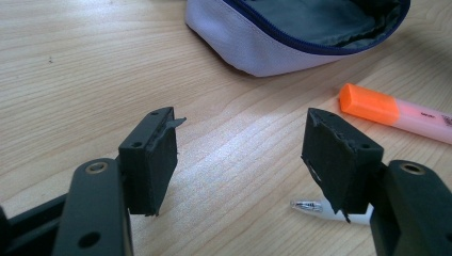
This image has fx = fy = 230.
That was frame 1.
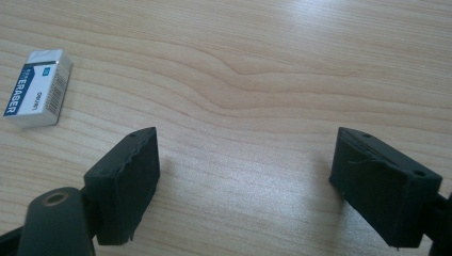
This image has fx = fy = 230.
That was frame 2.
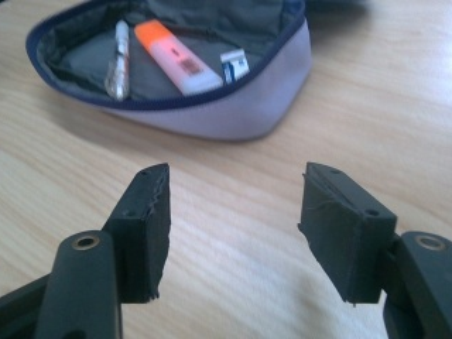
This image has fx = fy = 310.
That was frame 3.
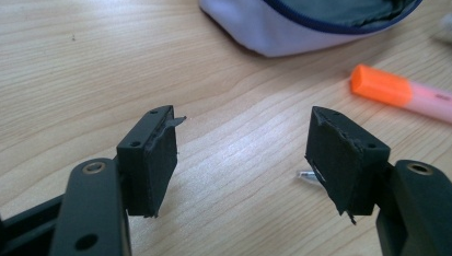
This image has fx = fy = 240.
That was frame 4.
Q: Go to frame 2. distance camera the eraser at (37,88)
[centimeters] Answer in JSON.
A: {"value_cm": 11.3}
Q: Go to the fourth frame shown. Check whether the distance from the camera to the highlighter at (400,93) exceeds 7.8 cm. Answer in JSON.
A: {"value": true}
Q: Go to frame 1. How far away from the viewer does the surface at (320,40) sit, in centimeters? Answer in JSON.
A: {"value_cm": 21.5}
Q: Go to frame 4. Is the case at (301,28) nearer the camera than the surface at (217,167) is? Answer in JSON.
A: {"value": false}
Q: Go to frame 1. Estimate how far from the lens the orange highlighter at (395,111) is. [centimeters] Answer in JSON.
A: {"value_cm": 17.2}
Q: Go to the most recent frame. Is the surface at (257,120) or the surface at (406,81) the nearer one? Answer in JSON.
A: {"value": "surface at (257,120)"}
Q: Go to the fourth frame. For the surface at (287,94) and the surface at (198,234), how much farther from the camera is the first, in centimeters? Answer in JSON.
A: {"value_cm": 5.9}
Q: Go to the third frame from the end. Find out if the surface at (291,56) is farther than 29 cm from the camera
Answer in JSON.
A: {"value": false}
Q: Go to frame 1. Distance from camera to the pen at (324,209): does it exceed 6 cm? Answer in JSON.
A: {"value": true}
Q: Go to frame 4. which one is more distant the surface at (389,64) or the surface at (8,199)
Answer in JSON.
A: {"value": "surface at (389,64)"}
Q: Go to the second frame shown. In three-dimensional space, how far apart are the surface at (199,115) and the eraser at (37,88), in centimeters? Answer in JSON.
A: {"value_cm": 8.1}
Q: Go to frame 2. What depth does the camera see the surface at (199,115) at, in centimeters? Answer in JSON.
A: {"value_cm": 11.9}
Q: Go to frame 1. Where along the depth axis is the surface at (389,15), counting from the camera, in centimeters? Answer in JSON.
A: {"value_cm": 24.3}
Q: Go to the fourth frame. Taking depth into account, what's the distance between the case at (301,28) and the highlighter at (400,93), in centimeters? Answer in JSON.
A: {"value_cm": 9.0}
